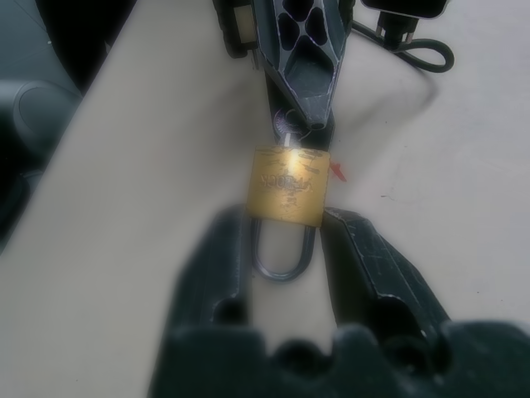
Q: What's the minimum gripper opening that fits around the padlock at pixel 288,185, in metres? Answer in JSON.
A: {"answer_m": 0.024}
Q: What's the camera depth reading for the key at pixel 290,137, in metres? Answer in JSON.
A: {"answer_m": 0.117}
